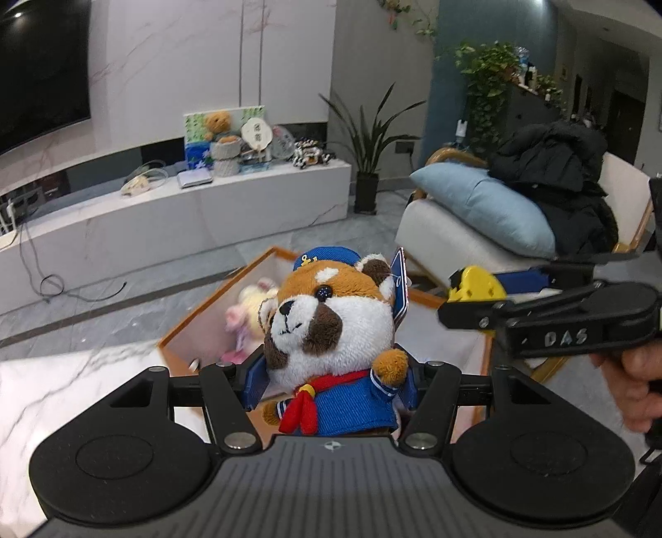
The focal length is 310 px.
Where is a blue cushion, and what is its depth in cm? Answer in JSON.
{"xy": [474, 197], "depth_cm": 67.9}
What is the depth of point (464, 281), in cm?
19.6
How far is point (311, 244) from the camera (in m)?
1.437
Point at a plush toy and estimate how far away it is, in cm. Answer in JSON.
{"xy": [327, 324], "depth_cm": 11.6}
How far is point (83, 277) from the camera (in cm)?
103.5
